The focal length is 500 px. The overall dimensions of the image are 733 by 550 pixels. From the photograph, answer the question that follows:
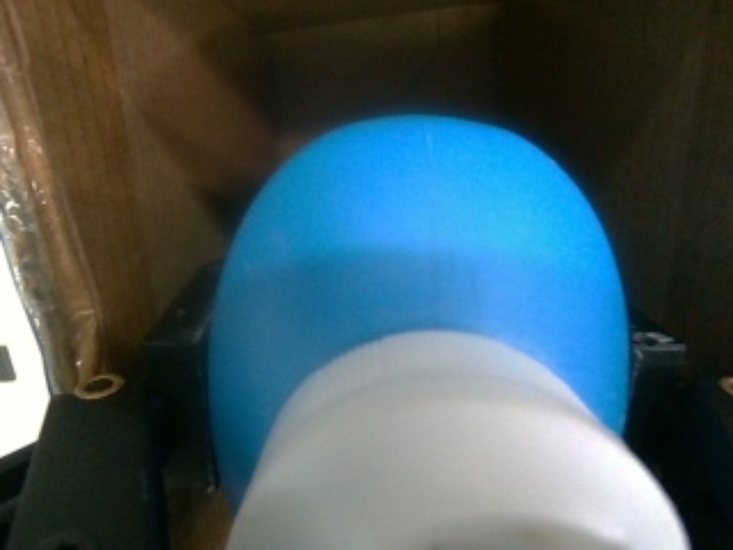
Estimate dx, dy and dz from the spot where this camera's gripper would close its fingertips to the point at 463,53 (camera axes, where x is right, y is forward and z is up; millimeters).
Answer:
(36, 88, 97)

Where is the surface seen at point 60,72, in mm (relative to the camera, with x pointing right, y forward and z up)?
(-40, 63, 27)

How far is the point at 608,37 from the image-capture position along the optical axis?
0.114 metres

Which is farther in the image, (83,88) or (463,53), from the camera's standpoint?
(463,53)

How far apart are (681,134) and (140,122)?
0.095 meters

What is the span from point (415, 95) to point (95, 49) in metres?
0.154

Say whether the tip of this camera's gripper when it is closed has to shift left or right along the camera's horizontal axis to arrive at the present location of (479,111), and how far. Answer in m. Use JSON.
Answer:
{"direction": "right", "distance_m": 0.043}

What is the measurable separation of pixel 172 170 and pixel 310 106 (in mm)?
121

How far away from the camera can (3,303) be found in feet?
0.843

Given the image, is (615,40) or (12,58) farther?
(615,40)

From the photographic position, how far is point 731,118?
0.078m

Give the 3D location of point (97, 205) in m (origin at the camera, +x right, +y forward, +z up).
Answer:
(-0.040, 0.071, 0.010)

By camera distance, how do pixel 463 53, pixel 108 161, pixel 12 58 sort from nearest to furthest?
pixel 12 58 < pixel 108 161 < pixel 463 53

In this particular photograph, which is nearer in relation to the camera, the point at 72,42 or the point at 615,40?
the point at 72,42

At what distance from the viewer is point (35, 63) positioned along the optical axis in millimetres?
58

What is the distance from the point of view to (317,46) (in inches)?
7.95

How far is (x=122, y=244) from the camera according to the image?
0.259 feet

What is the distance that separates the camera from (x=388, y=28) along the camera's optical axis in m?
0.200

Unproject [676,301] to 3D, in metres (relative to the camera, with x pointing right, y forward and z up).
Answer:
(0.049, 0.081, -0.004)

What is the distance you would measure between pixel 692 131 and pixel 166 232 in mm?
94

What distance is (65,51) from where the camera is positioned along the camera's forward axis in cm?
6.4

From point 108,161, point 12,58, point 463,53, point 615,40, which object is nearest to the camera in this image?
point 12,58

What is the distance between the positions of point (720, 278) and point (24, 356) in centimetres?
31.2

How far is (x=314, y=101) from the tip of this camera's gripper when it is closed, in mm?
126

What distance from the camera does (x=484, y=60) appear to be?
20.2cm

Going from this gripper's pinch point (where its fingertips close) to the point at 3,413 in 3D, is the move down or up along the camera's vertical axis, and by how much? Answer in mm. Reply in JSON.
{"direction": "down", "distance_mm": 74}
